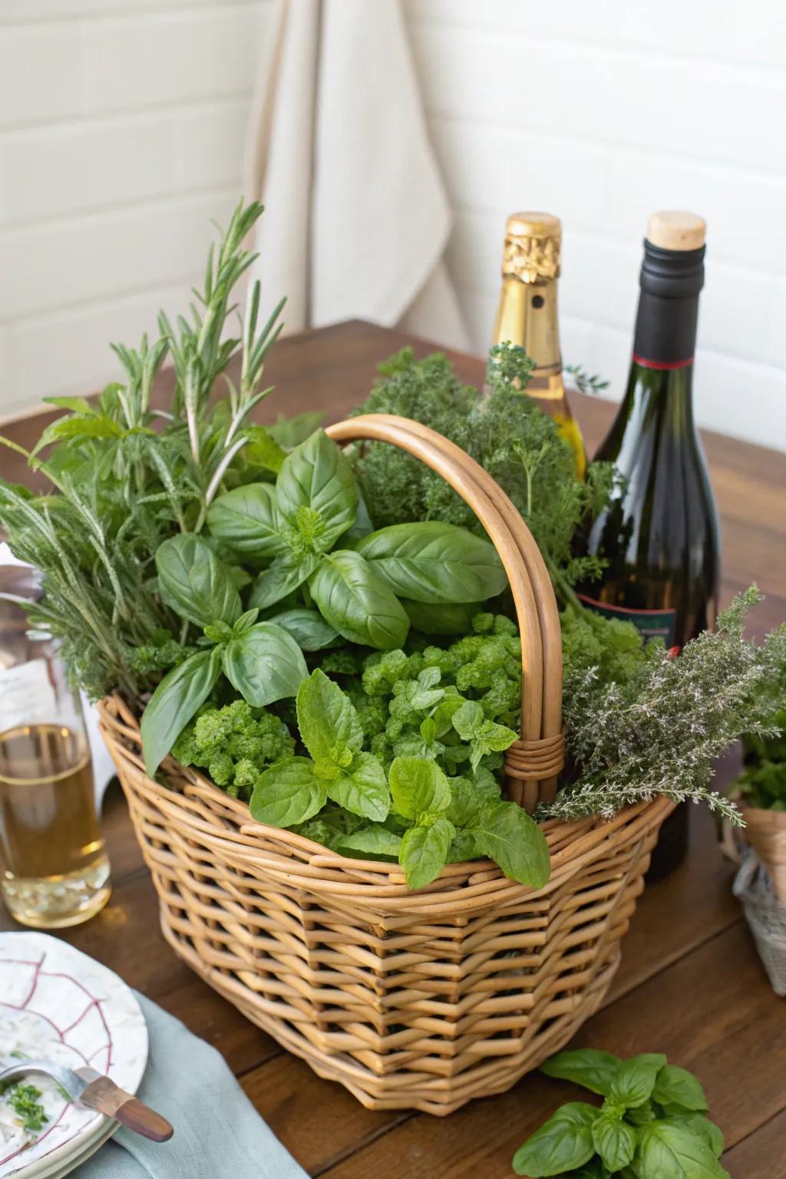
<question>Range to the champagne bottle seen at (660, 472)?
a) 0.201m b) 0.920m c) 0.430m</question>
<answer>b)</answer>
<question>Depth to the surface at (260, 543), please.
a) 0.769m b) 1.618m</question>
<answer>a)</answer>
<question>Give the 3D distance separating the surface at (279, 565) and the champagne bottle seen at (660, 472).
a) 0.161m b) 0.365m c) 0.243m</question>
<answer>c)</answer>
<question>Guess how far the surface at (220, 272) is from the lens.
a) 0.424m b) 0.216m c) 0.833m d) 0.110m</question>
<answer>c)</answer>
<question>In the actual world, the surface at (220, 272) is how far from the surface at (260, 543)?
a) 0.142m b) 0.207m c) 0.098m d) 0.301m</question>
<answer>a)</answer>
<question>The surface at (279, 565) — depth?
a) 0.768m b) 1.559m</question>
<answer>a)</answer>
